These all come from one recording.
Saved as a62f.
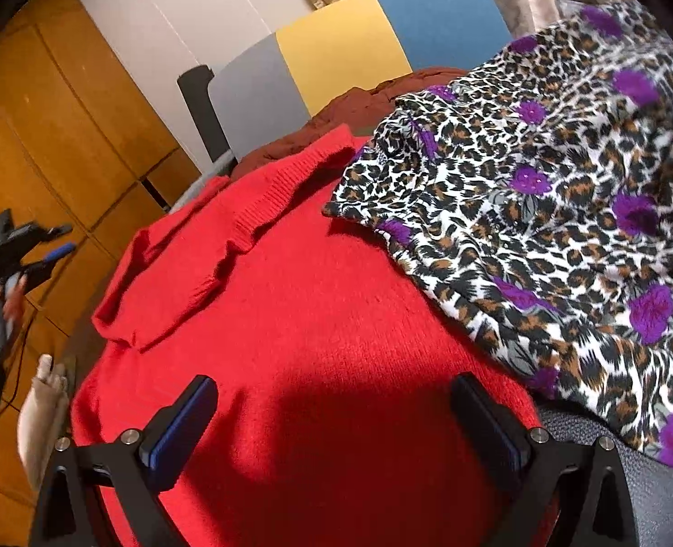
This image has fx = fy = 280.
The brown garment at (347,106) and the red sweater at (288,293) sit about 530 millimetres from each other.
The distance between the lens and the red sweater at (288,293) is 175 millimetres.
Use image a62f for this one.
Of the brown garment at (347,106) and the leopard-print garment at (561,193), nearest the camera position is the leopard-print garment.
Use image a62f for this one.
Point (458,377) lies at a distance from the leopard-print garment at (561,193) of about 111 millimetres.
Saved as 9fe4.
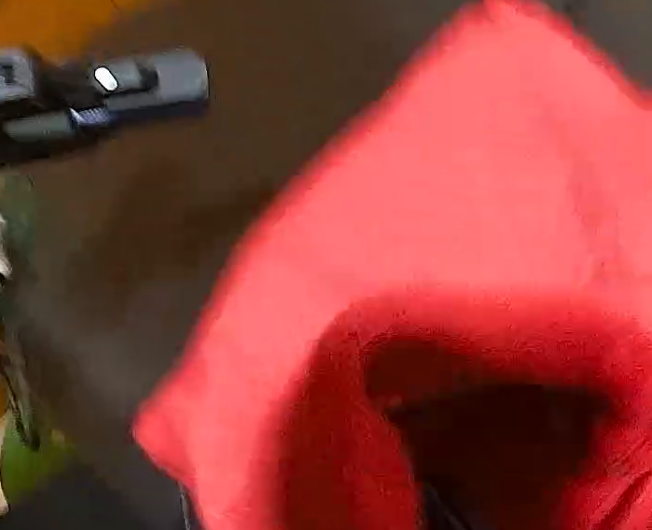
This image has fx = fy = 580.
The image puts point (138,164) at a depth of 513 millimetres.
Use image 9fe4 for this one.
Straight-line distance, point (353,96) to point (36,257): 328 millimetres.
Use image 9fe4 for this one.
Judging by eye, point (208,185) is 434 millimetres from the camera.
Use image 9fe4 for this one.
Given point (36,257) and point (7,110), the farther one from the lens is point (36,257).
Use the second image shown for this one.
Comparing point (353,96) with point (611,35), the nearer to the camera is point (611,35).
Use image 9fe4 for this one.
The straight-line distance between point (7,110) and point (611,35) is 375 millimetres.
